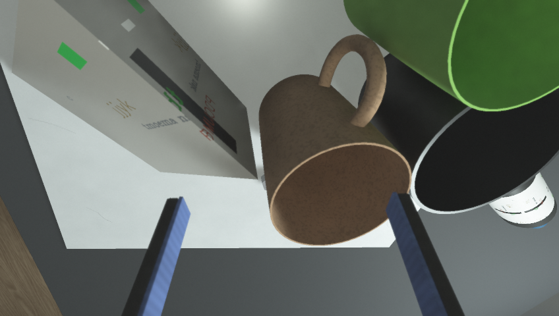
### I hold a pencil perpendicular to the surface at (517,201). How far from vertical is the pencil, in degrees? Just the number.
17

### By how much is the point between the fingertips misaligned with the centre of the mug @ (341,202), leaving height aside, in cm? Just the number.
6

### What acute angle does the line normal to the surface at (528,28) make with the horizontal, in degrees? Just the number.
2

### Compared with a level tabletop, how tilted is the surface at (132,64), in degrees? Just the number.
88

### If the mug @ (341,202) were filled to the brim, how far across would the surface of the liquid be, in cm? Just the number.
9

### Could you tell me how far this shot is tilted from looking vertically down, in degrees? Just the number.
39

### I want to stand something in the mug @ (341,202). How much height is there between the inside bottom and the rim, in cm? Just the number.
10

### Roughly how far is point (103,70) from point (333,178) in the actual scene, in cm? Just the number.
18

